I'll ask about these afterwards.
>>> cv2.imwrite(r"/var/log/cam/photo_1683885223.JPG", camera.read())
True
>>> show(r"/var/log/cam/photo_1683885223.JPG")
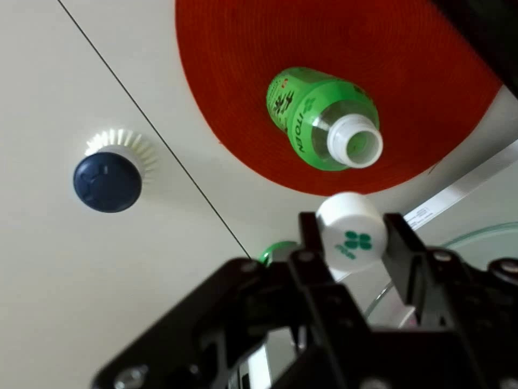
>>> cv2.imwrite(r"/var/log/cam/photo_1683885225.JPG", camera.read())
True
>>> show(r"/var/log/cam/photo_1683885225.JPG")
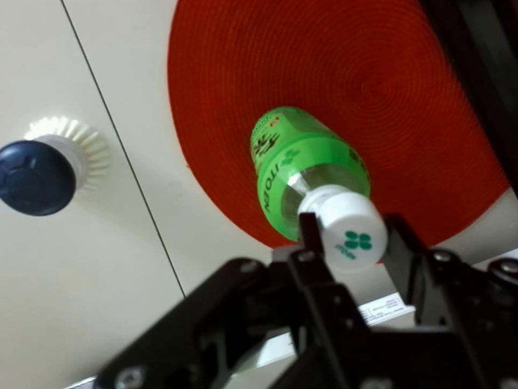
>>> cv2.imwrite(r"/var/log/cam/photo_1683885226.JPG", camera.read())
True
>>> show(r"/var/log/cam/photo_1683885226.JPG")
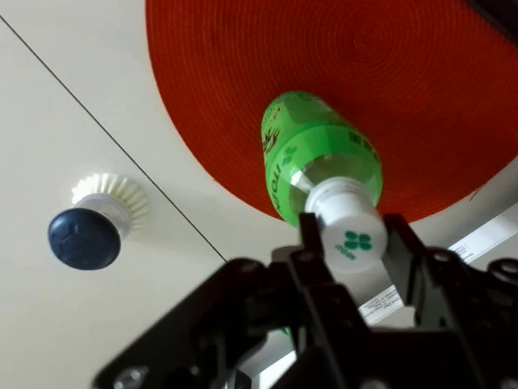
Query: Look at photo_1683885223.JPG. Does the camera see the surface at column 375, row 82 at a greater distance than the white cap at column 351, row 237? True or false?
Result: true
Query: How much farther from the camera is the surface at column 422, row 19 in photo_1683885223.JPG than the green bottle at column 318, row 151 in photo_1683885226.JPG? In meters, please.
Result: 0.198m
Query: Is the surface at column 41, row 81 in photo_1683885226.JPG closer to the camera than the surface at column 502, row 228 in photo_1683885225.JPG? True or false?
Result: true
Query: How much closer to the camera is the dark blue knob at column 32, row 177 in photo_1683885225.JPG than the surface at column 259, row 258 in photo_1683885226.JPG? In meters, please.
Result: 0.128m
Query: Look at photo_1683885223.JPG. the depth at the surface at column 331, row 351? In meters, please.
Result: 0.078m
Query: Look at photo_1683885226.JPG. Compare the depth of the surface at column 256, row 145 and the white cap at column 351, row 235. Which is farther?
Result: the surface at column 256, row 145
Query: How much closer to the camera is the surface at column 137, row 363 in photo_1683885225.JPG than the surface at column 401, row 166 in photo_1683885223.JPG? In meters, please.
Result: 0.381m
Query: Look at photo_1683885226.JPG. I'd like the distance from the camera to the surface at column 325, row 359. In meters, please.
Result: 0.080m
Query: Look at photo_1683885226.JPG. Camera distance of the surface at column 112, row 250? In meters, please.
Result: 0.338m
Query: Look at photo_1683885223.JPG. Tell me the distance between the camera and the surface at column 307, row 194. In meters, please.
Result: 0.470m
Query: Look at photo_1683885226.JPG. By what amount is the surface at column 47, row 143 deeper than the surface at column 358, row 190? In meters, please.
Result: 0.201m
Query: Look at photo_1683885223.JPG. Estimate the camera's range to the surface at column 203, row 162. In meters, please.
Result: 0.443m
